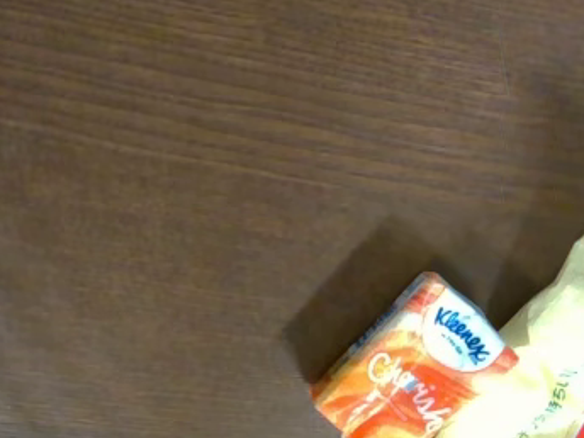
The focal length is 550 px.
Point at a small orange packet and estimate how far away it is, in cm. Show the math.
Position in the image: (396, 386)
Endpoints: (368, 332), (451, 415)
Span in pixels = √((451 - 368)² + (415 - 332)²) = 117 px
True span ≈ 4.9 cm
Distance from the camera = focal length × true span / span in pixels = 550 × 4.9 / 117 = 23.0 cm
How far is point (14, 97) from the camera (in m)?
0.226
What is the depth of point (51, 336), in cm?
24.8
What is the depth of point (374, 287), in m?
0.250
